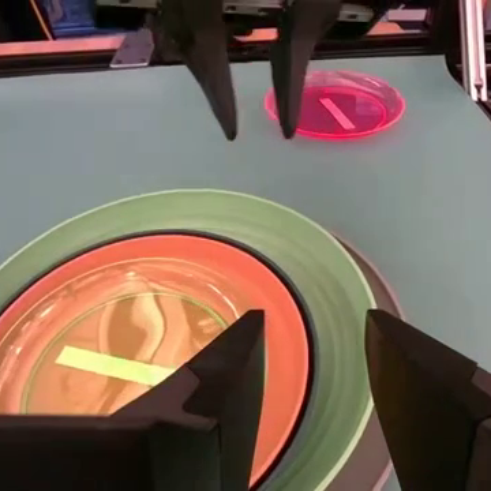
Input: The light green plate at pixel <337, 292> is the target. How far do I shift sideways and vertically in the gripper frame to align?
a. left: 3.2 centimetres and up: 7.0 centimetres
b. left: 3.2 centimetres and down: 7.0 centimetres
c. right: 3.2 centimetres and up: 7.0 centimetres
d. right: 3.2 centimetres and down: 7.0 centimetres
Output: d
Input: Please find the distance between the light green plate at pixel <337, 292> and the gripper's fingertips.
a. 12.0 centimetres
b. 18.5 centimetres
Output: b
